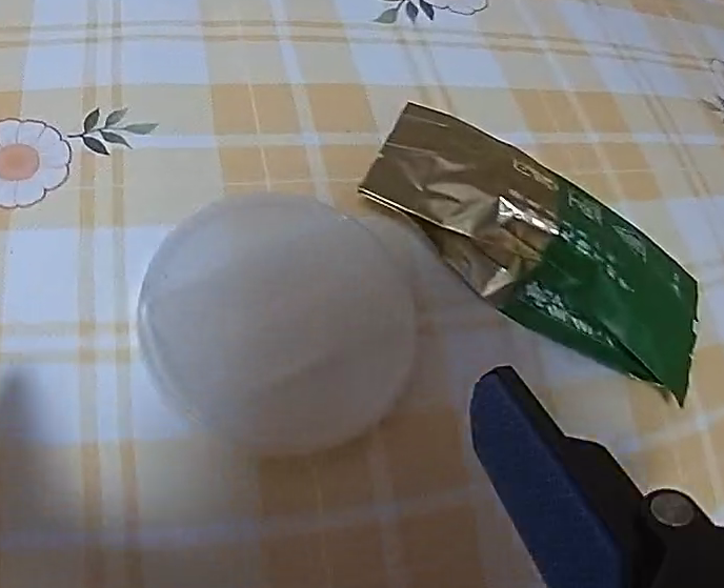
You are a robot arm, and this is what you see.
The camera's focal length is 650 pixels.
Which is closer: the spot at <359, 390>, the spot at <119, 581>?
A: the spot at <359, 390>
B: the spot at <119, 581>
B
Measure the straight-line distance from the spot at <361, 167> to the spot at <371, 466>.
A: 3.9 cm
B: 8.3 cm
B
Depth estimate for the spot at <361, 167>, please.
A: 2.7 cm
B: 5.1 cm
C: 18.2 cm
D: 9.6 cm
C
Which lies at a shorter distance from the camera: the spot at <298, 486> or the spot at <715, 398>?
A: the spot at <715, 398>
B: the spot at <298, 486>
B
